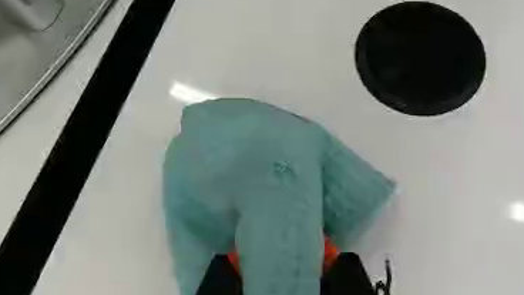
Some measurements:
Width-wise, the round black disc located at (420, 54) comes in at 3.5 inches.
